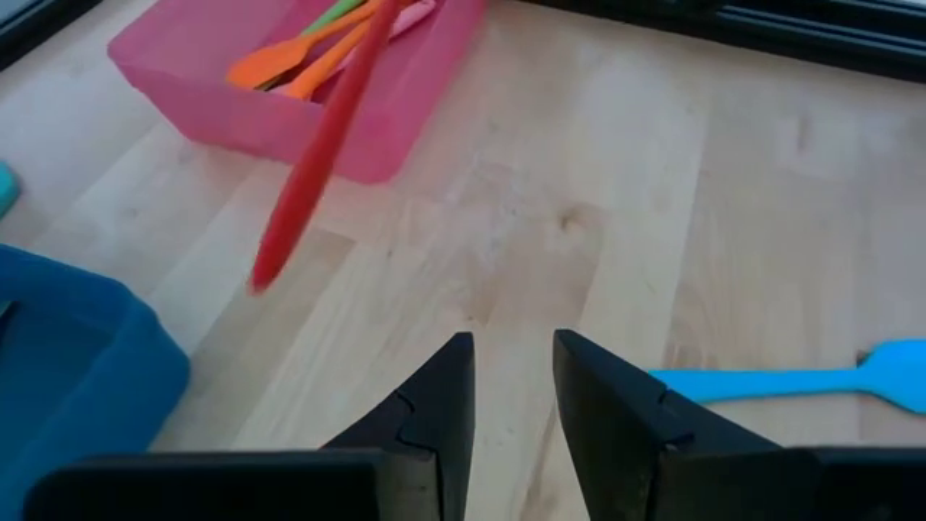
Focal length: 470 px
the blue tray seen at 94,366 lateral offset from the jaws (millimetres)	left by 154
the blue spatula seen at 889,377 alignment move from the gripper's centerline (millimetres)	right by 202; down by 77
